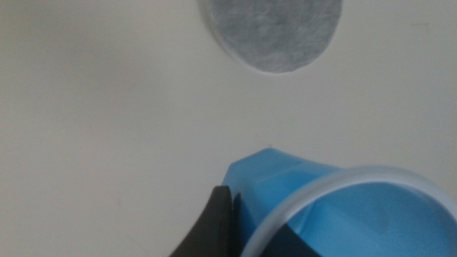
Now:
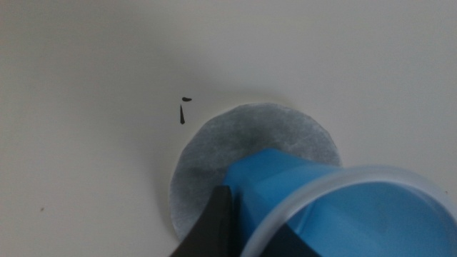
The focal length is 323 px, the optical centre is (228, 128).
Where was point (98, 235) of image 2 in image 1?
[155, 17]
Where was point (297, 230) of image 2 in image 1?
on the gripper
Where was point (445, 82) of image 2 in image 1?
out of view
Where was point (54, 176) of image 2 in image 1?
out of view
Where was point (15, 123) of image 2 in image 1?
out of view
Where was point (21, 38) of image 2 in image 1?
out of view
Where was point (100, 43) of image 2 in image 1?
out of view
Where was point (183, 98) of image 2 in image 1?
out of view
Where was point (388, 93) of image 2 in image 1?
out of view
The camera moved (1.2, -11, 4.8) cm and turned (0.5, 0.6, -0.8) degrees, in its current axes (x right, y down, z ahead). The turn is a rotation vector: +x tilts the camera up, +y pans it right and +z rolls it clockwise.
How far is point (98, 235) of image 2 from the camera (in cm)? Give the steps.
In image 1: (155, 17)
Lens distortion: small
Corrected for the turn = (155, 17) rotated by (-0.5, -0.6, 0.8) degrees = (153, 19)
Parallax in y = 19 − 235 = -216 px
Pixels from centre = 19 − 128 = -109 px
Depth = (focal length × move down − pixels from centre × move ahead) ÷ parallax = (323 × (-11) − (-109) × 4.8) ÷ (-216) = (-3553 − (-523.2)) ÷ (-216) = -3029.8 ÷ (-216) = 14.0 cm
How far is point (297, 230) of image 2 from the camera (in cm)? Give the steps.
In image 1: it moves with the camera, so can't triangulate
Estimated depth ≈ 8.4 cm
